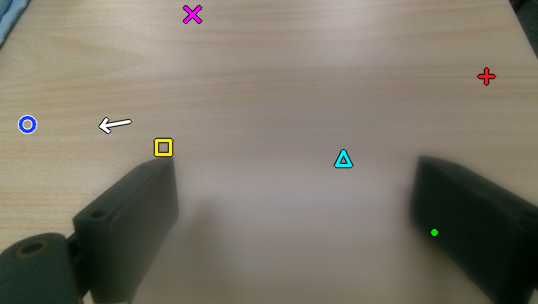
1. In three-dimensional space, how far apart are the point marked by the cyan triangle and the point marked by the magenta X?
Between the point marked by the cyan triangle and the point marked by the magenta X, the distance is 124 mm.
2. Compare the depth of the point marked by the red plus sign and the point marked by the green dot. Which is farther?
Of the point marked by the red plus sign and the point marked by the green dot, the more distant from the viewpoint is the point marked by the red plus sign.
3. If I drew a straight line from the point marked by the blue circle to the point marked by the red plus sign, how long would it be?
Going straight from the point marked by the blue circle to the point marked by the red plus sign covers 221 mm.
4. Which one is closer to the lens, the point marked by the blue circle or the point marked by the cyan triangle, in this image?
Out of the point marked by the blue circle and the point marked by the cyan triangle, closest to the camera is the point marked by the cyan triangle.
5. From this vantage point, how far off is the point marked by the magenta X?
The camera sees the point marked by the magenta X at a depth of 163 mm.
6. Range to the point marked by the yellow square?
The point marked by the yellow square appears at a camera distance of 124 mm.
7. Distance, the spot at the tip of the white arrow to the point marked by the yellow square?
The segment joining the spot at the tip of the white arrow and the point marked by the yellow square has a length of 36 mm.
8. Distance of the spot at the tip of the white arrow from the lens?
The spot at the tip of the white arrow lies at roughly 132 mm from the camera.
